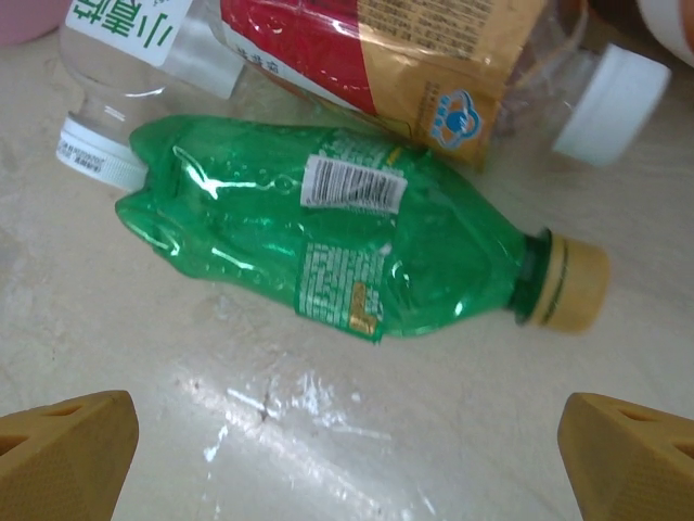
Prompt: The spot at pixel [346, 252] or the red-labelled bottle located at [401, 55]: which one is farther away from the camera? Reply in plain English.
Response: The spot at pixel [346, 252] lies farther out.

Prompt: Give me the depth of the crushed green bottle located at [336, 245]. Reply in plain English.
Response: Around 140 millimetres.

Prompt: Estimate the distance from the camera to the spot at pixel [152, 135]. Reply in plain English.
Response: It's roughly 142 millimetres from the lens.

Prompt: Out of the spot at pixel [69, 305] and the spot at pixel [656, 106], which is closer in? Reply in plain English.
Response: That's the spot at pixel [656, 106].

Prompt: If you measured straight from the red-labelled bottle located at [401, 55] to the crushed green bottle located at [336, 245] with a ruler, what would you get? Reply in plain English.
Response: The distance is about 59 millimetres.

